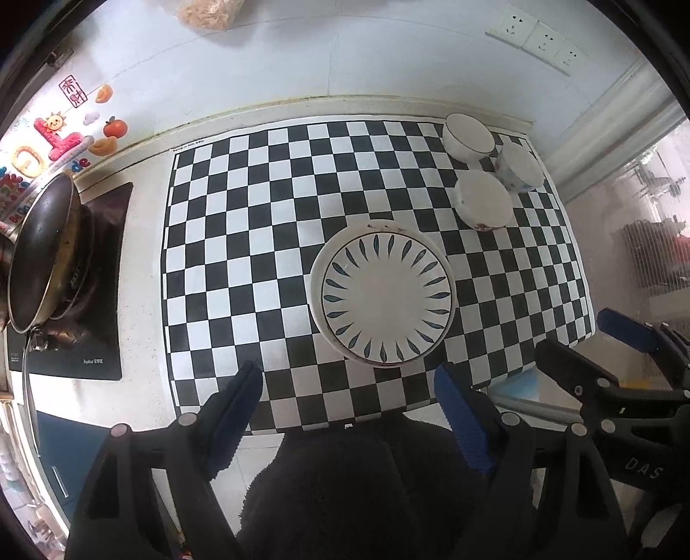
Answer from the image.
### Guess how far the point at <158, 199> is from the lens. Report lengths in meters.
About 0.378 m

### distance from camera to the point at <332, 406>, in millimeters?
About 350 mm

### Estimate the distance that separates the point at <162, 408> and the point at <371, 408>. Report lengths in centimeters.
About 33.9 cm

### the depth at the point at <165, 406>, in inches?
About 12.7 in

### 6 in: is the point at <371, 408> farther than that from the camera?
Yep

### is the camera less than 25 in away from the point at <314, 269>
Yep

